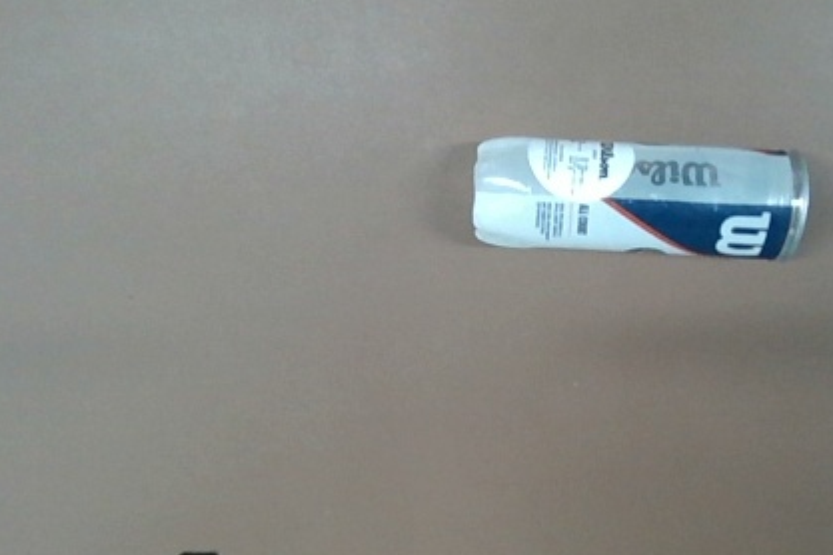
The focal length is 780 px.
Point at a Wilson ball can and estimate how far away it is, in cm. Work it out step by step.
Location: (638, 200)
Endpoints: (472, 190), (810, 206)
Span in pixels = √((810 − 472)² + (206 − 190)²) = 338 px
Physical span ≈ 21.8 cm
Depth = focal length × physical span ÷ span in pixels = 780 × 21.8 ÷ 338 = 50.3 cm
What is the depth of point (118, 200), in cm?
59.1
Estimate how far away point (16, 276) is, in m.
0.610
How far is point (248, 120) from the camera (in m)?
0.571
